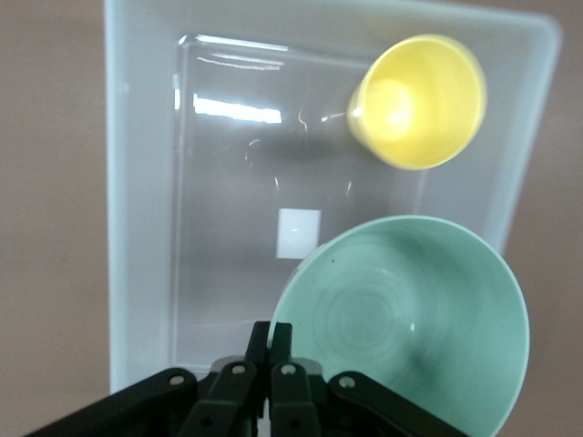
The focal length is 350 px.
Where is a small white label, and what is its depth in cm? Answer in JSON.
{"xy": [298, 233], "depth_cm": 31.7}
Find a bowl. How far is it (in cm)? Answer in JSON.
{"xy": [414, 323], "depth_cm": 20.7}
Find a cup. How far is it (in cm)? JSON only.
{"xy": [419, 99], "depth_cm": 28.0}
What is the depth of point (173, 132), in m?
0.289
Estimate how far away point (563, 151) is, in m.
0.314
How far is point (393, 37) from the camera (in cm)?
25.6
